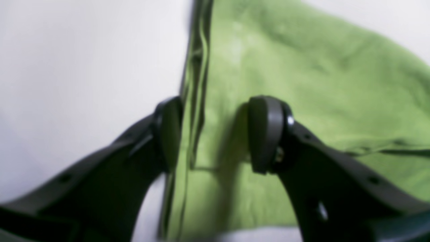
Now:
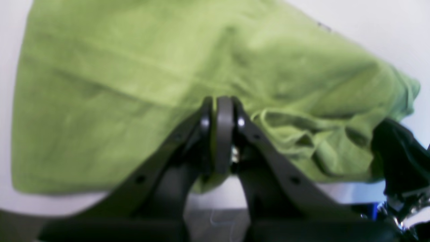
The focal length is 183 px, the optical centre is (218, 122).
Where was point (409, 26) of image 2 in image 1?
out of view
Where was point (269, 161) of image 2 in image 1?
on the gripper
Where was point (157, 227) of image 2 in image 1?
on the gripper
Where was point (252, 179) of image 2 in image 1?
on the gripper
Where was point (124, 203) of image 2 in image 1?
on the gripper
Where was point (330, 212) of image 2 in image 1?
on the gripper
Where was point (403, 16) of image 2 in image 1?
out of view
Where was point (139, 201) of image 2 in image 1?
on the gripper
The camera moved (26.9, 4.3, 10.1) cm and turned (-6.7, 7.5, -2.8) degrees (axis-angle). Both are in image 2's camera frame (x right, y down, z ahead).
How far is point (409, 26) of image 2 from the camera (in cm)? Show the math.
In image 1: out of view, so can't triangulate
Estimated depth: about 22.7 cm
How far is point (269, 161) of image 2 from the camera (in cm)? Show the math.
In image 1: it moves with the camera, so can't triangulate
Estimated depth: about 7.1 cm
